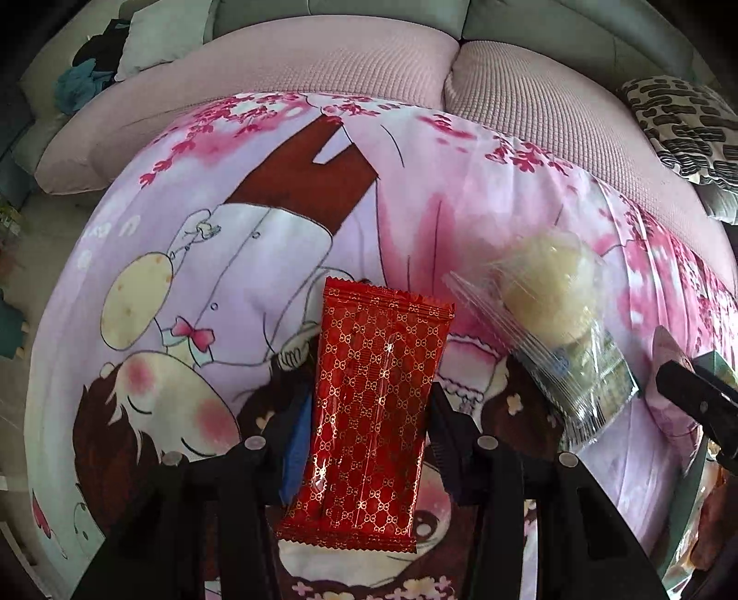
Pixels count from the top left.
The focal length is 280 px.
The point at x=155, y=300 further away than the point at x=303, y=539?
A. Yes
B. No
A
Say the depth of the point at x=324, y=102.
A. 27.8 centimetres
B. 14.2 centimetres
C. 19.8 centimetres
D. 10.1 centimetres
C
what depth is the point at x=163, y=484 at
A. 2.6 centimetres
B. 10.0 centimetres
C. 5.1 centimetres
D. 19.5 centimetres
C
